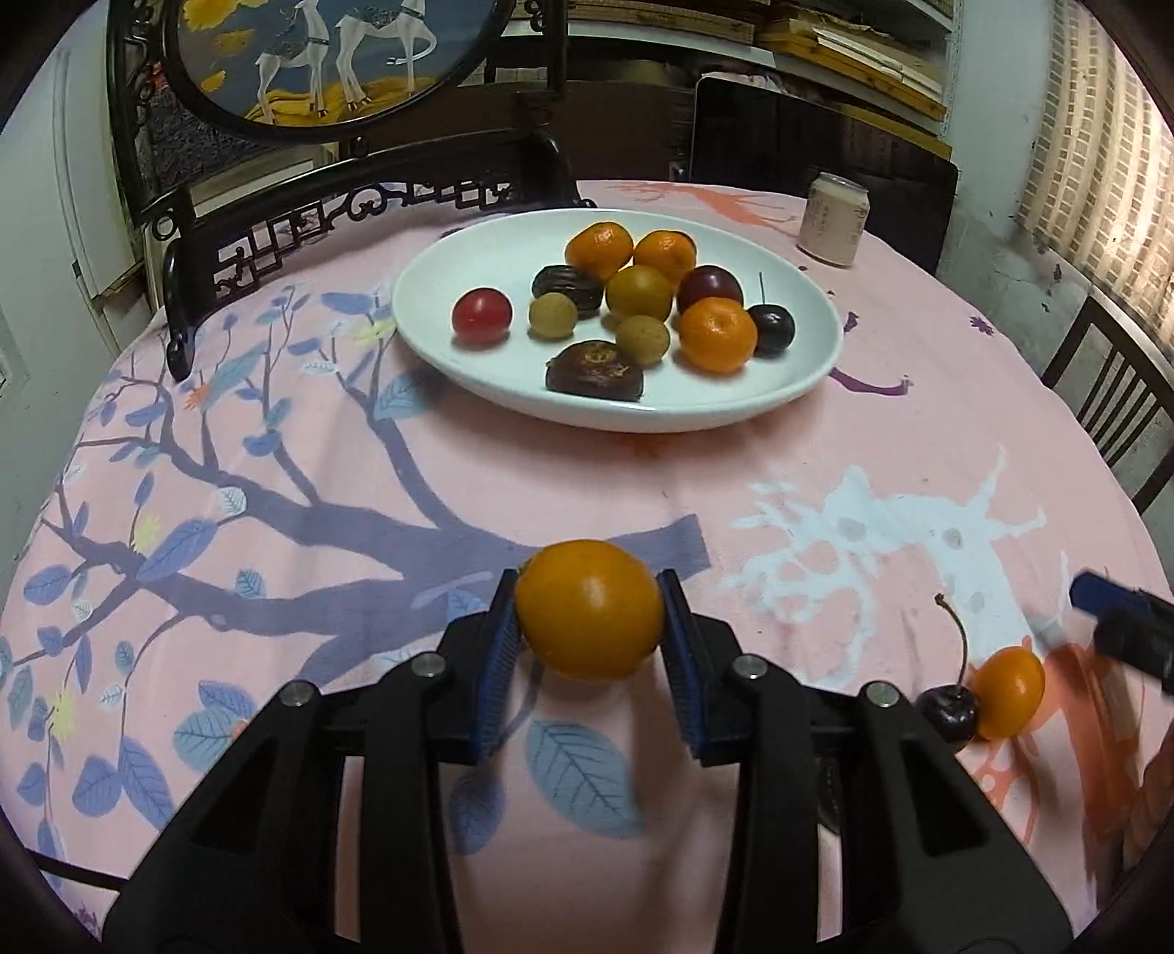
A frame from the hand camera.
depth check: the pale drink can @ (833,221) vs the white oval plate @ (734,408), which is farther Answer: the pale drink can
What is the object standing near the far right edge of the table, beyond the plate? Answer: A pale drink can
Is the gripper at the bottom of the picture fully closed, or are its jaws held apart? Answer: The gripper's jaws are held apart, as they are closed around a round orange-yellow fruit.
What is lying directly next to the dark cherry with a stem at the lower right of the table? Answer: A small, oval orange fruit is lying next to the dark cherry.
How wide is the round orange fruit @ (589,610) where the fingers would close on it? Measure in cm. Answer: around 3.5 centimeters
